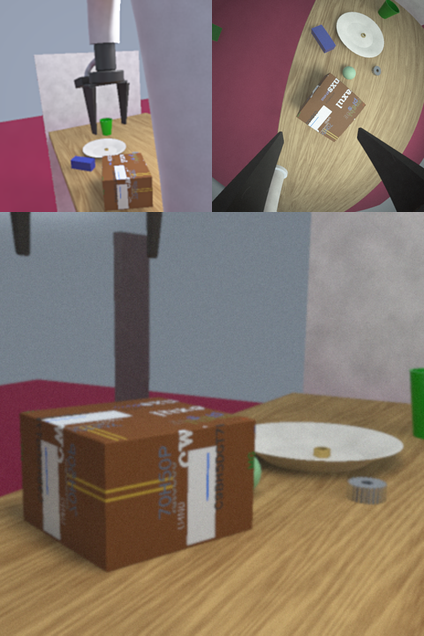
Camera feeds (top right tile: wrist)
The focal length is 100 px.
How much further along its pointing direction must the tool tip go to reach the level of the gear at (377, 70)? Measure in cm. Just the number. 18.6
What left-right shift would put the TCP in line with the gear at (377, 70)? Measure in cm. right by 21.4
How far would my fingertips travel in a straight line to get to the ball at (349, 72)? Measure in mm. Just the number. 204
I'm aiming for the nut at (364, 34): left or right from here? right
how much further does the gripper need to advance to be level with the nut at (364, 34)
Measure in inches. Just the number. 7.3
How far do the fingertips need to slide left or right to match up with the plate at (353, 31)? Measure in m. right by 0.130
